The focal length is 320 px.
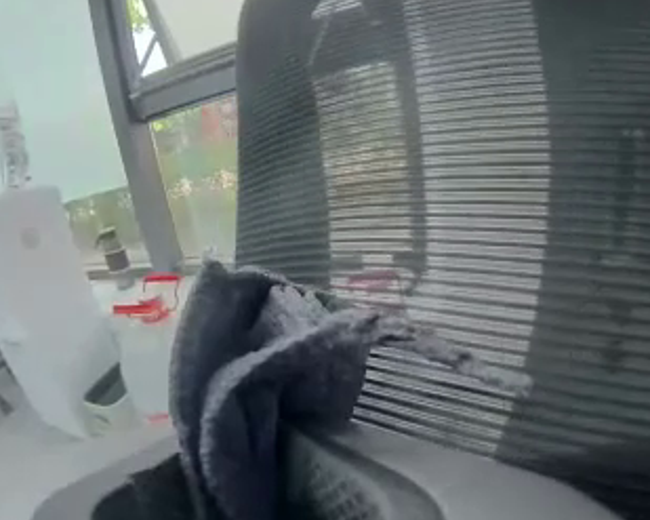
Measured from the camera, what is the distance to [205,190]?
3.710 ft

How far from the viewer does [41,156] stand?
1.117 m

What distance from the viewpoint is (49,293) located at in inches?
29.32

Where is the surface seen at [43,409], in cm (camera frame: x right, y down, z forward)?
(-99.6, 57.3, 81.5)

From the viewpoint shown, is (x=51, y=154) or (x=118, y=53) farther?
(x=51, y=154)

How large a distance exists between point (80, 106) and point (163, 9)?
1.741ft

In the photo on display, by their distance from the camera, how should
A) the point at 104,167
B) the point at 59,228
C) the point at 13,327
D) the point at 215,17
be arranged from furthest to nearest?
the point at 104,167 → the point at 215,17 → the point at 59,228 → the point at 13,327

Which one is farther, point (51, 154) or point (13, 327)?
point (51, 154)

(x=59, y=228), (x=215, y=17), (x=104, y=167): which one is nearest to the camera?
(x=59, y=228)

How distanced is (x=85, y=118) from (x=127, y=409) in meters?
1.171

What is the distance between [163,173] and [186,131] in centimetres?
20.3

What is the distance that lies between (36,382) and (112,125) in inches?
40.13

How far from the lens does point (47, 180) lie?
1163 millimetres

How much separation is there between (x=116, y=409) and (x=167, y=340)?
411mm

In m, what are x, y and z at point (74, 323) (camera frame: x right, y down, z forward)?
(-0.818, 0.221, 0.840)

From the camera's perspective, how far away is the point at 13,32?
2.851 ft

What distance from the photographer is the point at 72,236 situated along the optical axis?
837 mm

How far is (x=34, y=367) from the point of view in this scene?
71.7 centimetres

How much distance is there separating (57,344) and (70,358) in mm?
77

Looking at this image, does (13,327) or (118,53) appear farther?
(118,53)

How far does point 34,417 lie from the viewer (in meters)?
0.835

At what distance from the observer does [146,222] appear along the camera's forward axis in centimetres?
109.3

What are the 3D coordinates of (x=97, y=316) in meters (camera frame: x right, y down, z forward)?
(-0.802, 0.214, 0.946)
